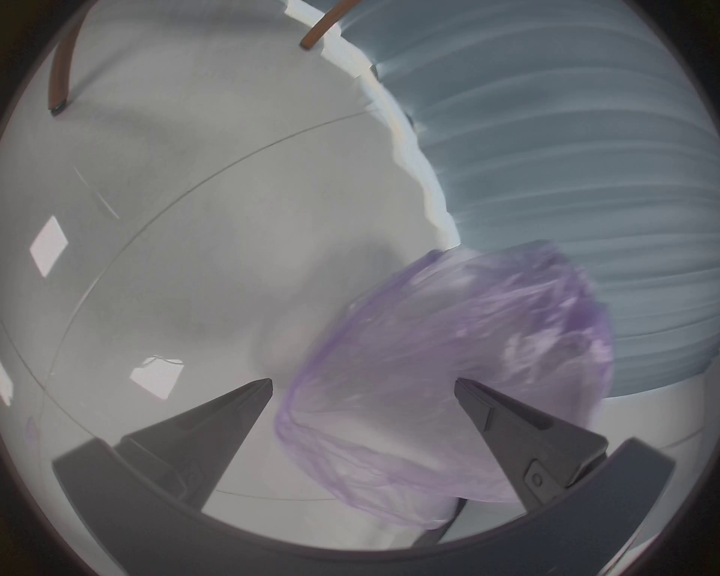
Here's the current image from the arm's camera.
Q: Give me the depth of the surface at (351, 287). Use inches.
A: Maybe 11.2 in.
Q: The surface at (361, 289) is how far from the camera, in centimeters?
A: That's 30.4 cm.
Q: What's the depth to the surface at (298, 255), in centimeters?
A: About 21.8 cm.
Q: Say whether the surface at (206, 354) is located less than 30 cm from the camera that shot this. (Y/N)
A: Y
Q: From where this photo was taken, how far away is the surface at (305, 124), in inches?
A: Approximately 9.1 in.
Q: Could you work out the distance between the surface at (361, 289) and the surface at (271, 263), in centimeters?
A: That's roughly 15.0 cm.
